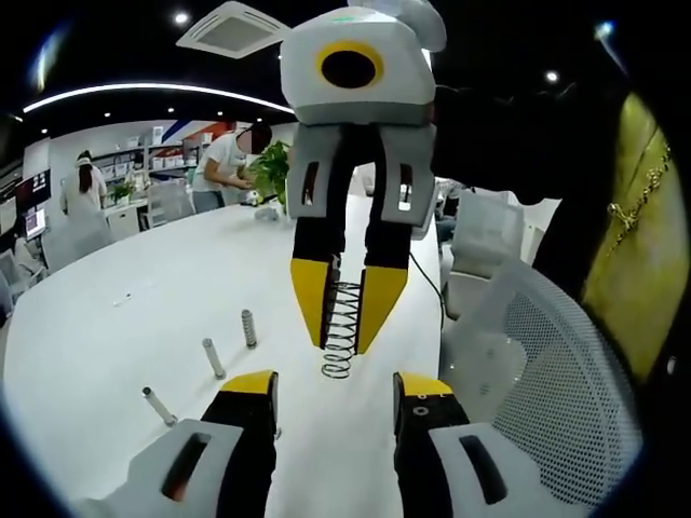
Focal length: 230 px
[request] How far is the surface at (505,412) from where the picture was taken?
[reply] About 155 mm.
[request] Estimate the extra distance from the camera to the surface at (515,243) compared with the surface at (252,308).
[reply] About 708 mm.
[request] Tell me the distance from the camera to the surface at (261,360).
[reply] About 266 mm.
